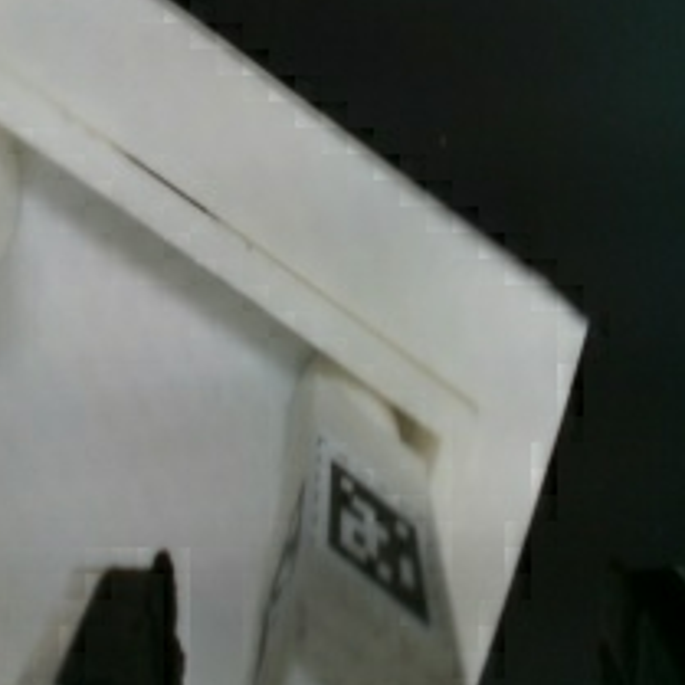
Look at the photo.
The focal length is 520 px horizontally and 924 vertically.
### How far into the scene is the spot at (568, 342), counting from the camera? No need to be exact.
Approximately 13 cm.

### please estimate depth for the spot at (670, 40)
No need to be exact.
Approximately 14 cm.

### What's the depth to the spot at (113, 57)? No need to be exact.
Approximately 12 cm.

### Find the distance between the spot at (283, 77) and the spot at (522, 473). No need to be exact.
Approximately 9 cm.

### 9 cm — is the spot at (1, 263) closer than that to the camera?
No.

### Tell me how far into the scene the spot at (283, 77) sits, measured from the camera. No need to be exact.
Approximately 14 cm.

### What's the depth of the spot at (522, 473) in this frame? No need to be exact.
Approximately 13 cm.

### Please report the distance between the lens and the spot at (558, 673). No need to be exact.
Approximately 17 cm.

